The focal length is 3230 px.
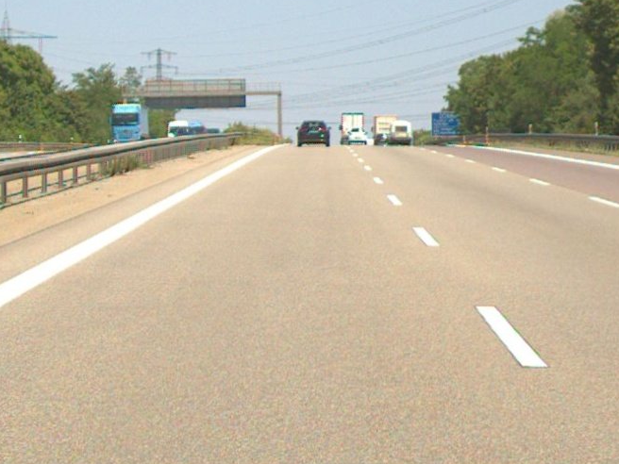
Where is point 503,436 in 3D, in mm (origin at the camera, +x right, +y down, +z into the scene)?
(907, 953, 15199)

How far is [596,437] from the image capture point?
15216mm

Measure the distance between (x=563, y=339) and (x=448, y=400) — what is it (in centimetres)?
488

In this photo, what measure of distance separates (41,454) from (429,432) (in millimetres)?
2027

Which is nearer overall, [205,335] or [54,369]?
[54,369]

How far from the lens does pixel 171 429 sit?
50.6 feet

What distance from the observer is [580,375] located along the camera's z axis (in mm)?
18636

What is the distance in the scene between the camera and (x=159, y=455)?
1441 centimetres

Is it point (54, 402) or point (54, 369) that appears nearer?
point (54, 402)

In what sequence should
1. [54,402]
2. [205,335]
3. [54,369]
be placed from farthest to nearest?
[205,335]
[54,369]
[54,402]

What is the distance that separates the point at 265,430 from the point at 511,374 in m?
3.45

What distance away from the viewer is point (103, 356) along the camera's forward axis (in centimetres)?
1989

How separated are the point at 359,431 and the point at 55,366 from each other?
416 cm

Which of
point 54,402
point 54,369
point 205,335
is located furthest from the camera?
point 205,335

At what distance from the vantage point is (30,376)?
18.3 m

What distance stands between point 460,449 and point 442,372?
14.6 ft

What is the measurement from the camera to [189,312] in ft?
80.3

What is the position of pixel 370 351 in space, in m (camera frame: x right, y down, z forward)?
(0.38, 0.74, 20.34)

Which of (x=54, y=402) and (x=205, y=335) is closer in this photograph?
(x=54, y=402)

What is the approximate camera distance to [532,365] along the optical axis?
19516 millimetres

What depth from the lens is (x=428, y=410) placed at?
53.7ft

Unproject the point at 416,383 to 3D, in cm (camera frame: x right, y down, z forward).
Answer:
(60, 84, 1810)

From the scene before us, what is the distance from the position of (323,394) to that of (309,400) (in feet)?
1.17
